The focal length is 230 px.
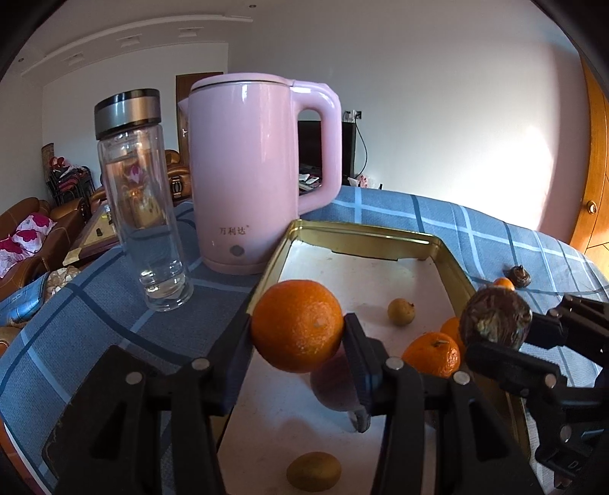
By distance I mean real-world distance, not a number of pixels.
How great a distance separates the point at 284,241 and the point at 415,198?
0.880 ft

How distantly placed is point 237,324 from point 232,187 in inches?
6.55

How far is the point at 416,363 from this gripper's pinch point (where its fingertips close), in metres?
0.09

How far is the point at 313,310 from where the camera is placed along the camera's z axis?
3.89 inches

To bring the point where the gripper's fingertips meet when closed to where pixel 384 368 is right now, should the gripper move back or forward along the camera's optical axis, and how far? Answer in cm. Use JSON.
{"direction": "back", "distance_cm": 5.7}

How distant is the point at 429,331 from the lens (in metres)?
0.19

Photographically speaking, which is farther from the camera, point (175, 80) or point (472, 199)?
point (175, 80)

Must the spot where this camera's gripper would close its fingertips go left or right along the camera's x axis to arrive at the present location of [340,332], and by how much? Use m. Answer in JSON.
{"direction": "right", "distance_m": 0.020}

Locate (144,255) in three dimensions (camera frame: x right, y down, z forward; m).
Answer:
(-0.143, -0.004, 0.183)

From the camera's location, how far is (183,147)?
3.38 meters

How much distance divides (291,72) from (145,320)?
2695mm

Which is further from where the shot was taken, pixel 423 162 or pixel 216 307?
pixel 423 162

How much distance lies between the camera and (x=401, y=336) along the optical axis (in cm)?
19.0

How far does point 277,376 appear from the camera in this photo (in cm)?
15.7

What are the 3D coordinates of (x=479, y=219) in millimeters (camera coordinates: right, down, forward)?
(334, -76, 329)

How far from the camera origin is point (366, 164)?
65.33 inches

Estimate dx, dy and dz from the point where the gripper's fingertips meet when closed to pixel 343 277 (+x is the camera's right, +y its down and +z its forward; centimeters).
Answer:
(5.2, -1.5, 13.2)

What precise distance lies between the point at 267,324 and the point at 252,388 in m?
0.08

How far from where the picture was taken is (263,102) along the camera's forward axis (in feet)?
0.62

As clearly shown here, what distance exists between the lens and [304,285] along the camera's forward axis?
0.11m

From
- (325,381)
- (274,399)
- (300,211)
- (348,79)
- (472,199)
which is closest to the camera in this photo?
(325,381)

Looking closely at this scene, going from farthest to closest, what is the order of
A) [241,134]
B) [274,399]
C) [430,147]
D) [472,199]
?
[430,147], [472,199], [241,134], [274,399]

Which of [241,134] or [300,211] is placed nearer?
[241,134]

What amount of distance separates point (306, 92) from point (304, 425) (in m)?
0.31

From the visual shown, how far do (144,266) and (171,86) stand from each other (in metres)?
4.29

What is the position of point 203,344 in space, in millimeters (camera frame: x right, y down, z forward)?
(-84, 76, 186)

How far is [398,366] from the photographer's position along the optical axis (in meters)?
0.07
